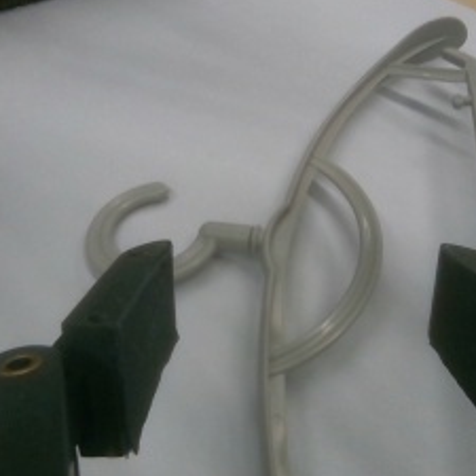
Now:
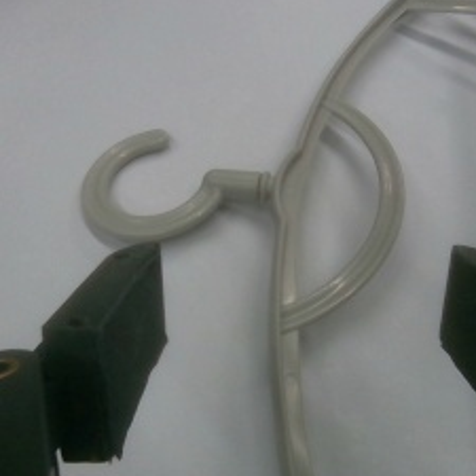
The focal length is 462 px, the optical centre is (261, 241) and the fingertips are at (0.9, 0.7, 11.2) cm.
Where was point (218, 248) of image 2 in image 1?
[212, 295]
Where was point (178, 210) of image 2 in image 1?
[176, 259]
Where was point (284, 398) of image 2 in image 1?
[270, 439]
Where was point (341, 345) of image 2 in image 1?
[324, 388]
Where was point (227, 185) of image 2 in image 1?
[221, 236]
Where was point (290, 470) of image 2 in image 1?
out of view
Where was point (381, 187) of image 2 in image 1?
[362, 237]
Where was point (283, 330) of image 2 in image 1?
[271, 374]
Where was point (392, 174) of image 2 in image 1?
[371, 225]
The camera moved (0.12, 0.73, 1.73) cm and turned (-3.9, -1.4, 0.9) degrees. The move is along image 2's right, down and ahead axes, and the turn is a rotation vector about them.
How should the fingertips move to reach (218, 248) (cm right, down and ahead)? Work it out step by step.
Match in image 1: (212, 295)
Lens distortion: small
Without the rotation = (212, 295) rotated by (3.9, 1.4, -0.9) degrees = (224, 264)
Shift in y = 264 - 248 = 16 px
Pixels from centre = 264 - 241 = 23 px
Depth = (focal length * move down - pixels from centre * move ahead) / shift = (462 * 0.73 - 23 * 1.73) / 16 = (337.26 - 39.79) / 16 = 297.47 / 16 = 18.6 cm
Right of the camera = (x - centre x) * depth / focal length = (218 - 261) * 18.6 / 462 = -1.7 cm
Down from the camera = (y - centre y) * depth / focal length = (248 - 241) * 18.6 / 462 = 0.3 cm
Offset = (right, down, depth) - fingertips = (-1.7, 0.3, 18.6) - (0.9, 0.7, 11.2) = (-2.6, -0.4, 7.4) cm
Would the fingertips close on that exact spot? no
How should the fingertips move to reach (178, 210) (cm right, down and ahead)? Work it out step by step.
Match in image 1: (176, 259)
Lens distortion: small
Without the rotation = (176, 259) rotated by (3.9, 1.4, -0.9) degrees = (188, 229)
Shift in y = 229 - 210 = 19 px
Pixels from centre = 229 - 241 = -12 px
Depth = (focal length * move down - pixels from centre * move ahead) / shift = (462 * 0.73 - (-12) * 1.73) / 19 = (337.26 - (-20.76)) / 19 = 358.02 / 19 = 18.8 cm
Right of the camera = (x - centre x) * depth / focal length = (178 - 261) * 18.8 / 462 = -3.4 cm
Down from the camera = (y - centre y) * depth / focal length = (210 - 241) * 18.8 / 462 = -1.3 cm
Offset = (right, down, depth) - fingertips = (-3.4, -1.3, 18.8) - (0.9, 0.7, 11.2) = (-4.3, -2.0, 7.6) cm
Would the fingertips close on that exact spot? no
